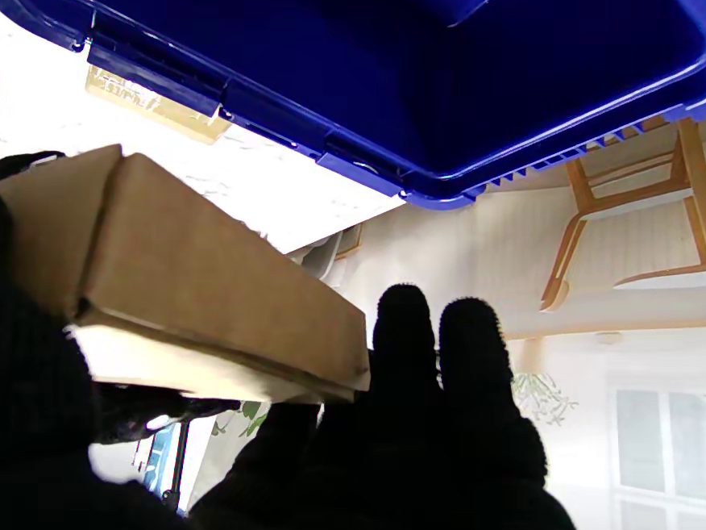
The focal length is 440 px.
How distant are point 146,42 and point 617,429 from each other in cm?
53.8

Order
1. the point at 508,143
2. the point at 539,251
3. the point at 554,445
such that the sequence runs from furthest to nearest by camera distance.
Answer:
the point at 539,251 > the point at 554,445 > the point at 508,143

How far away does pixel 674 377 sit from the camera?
1.526 feet

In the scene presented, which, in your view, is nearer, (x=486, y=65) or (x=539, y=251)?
(x=486, y=65)

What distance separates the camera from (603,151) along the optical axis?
0.663 meters

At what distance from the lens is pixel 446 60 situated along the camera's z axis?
1.153ft

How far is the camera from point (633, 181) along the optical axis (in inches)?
24.08

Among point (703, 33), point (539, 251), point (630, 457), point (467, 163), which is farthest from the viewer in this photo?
point (539, 251)

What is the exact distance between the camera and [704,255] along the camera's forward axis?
19.77 inches

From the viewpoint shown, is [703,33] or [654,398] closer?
[703,33]

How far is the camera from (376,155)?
307 mm

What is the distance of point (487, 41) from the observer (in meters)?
0.331

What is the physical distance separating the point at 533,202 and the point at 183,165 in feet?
1.737

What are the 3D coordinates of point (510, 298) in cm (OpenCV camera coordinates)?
(22.1, 4.7, 64.6)

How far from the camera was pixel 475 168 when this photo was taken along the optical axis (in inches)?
12.37

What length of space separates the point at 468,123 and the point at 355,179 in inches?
3.54

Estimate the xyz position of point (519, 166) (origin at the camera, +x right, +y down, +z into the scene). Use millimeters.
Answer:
(103, -61, 288)

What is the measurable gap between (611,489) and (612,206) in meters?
0.352

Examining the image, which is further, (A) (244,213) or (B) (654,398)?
(A) (244,213)

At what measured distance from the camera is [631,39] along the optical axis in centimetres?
24.3

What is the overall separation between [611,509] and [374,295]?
0.430 metres

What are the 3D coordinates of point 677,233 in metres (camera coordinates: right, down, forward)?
(0.367, -0.035, 0.535)
